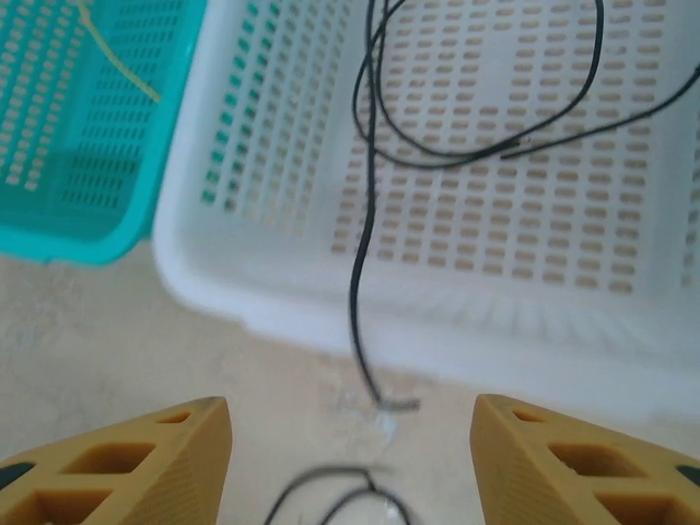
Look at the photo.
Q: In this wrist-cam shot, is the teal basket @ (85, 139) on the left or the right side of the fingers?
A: Left.
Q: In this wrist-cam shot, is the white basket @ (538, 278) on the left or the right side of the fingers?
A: Right.
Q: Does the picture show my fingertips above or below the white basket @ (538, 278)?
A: Below.
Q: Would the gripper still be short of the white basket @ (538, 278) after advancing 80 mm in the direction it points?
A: Yep.
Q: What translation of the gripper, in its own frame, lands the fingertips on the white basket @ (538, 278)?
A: 101 mm to the right; 41 mm down; 136 mm forward.
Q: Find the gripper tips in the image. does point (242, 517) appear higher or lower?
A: Lower.
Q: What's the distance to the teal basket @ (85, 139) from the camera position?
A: 385 mm.
